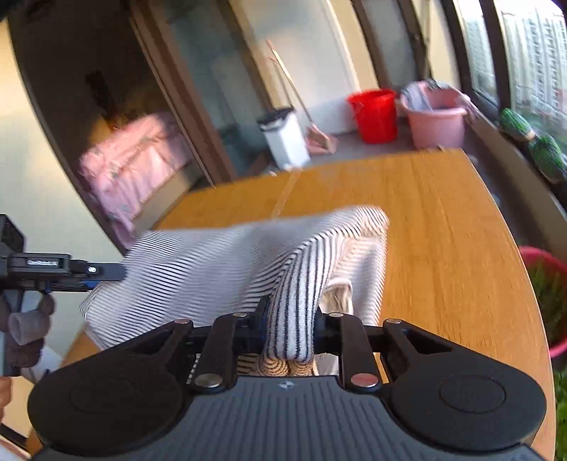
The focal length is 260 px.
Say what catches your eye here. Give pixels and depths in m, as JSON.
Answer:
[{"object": "bin", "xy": [284, 142], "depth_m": 1.523}]

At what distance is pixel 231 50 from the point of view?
5.105 ft

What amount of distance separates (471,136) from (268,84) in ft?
4.850

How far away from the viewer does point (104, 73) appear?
2.305 m

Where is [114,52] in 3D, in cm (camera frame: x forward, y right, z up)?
(206.1, -215.3, 232.7)

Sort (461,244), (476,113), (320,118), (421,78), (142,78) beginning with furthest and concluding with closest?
(142,78)
(320,118)
(421,78)
(476,113)
(461,244)

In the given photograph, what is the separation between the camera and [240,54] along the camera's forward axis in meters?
1.578

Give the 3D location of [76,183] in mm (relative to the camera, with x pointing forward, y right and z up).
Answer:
(625, -680, 182)

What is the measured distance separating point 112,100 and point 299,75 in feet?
9.043

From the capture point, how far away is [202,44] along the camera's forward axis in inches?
59.58

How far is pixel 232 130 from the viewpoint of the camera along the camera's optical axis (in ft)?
5.364

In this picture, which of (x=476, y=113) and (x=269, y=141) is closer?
(x=476, y=113)

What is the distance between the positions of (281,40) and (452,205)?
1893 mm

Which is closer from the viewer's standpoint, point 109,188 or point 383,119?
point 109,188

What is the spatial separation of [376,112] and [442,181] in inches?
55.25

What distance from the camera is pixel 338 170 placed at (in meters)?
0.372

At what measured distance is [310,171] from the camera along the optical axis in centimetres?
40.1

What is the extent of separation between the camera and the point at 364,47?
4.624 feet
